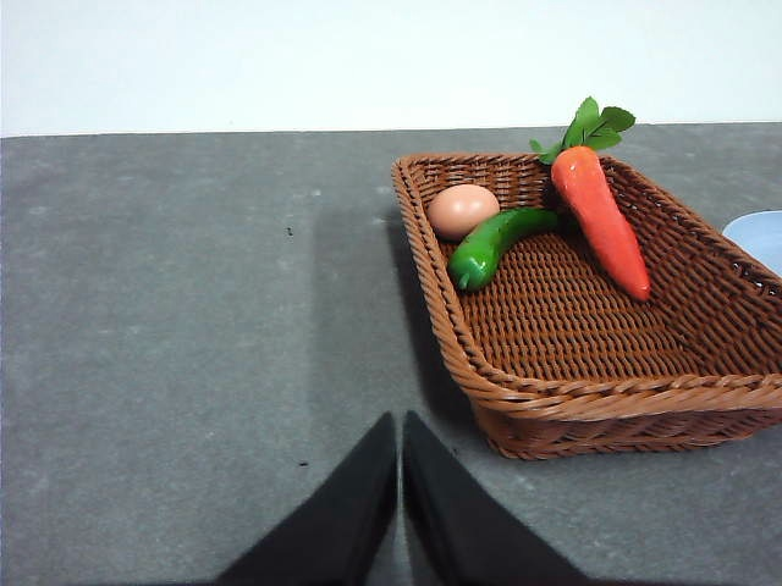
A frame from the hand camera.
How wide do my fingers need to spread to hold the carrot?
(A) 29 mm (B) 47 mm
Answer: (A) 29 mm
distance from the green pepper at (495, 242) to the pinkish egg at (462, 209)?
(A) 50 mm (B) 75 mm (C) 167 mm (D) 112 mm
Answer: (A) 50 mm
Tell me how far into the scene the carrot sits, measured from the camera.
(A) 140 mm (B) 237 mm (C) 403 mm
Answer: (C) 403 mm
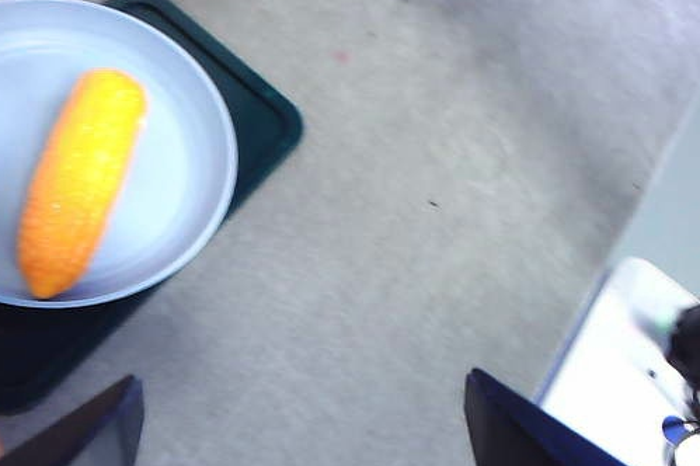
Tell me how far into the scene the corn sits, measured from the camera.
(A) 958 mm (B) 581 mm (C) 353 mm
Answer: (C) 353 mm
